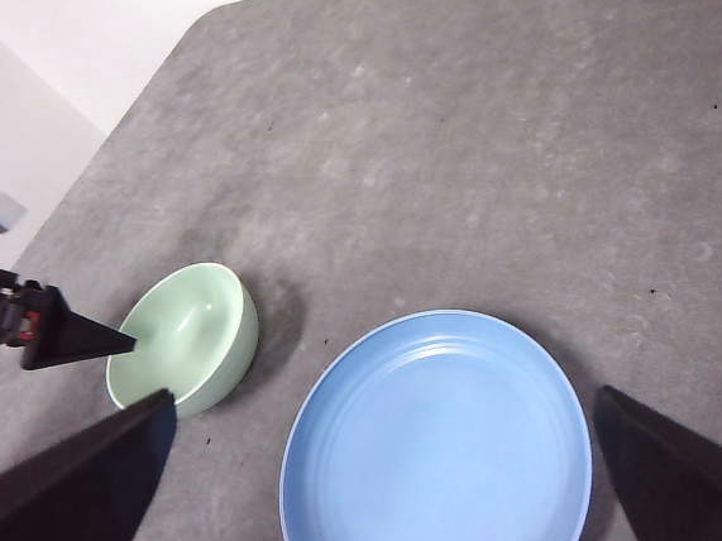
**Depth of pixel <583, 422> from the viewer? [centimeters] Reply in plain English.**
The distance from the camera to pixel <583, 422> is 30.9 centimeters.

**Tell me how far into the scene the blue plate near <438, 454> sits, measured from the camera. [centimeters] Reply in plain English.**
The blue plate near <438, 454> appears at a camera distance of 36.0 centimeters.

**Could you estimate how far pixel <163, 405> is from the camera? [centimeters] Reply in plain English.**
The distance from the camera to pixel <163, 405> is 11.9 centimeters.

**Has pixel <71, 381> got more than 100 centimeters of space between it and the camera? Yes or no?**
no

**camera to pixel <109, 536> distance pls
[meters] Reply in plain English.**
The depth of pixel <109, 536> is 0.101 meters.

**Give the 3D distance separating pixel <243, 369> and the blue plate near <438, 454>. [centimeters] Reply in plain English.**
The distance of pixel <243, 369> from the blue plate near <438, 454> is about 18.0 centimeters.

